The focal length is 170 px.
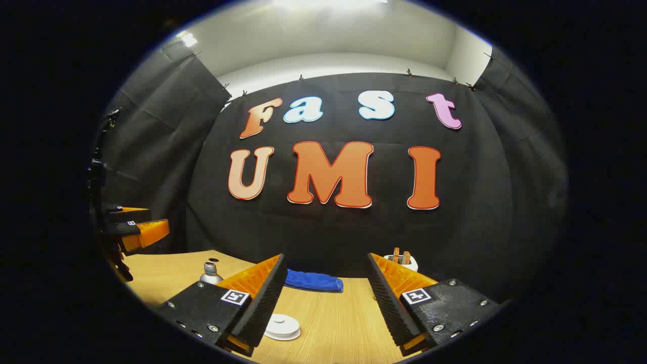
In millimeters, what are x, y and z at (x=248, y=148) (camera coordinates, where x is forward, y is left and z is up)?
(866, 456, 255)

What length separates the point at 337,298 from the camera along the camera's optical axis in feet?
1.45

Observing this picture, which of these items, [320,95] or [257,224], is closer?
[257,224]

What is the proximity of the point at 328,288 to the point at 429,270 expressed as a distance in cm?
46.0

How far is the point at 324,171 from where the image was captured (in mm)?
713

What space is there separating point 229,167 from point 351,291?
0.97 meters

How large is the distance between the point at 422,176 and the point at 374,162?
0.22m

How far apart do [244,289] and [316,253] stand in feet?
2.10

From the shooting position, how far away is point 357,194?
65.6 centimetres

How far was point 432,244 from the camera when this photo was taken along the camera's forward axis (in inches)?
21.17

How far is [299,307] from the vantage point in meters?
0.37

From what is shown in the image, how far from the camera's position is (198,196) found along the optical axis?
0.84 metres

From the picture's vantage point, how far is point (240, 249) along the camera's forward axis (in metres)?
0.72

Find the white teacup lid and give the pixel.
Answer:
(283, 326)

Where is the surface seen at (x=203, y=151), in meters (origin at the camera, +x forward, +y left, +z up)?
(0.952, 0.922, 0.295)

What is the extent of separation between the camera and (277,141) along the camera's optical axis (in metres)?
0.82

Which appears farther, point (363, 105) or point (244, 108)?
point (244, 108)

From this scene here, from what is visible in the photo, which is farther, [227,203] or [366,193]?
[227,203]
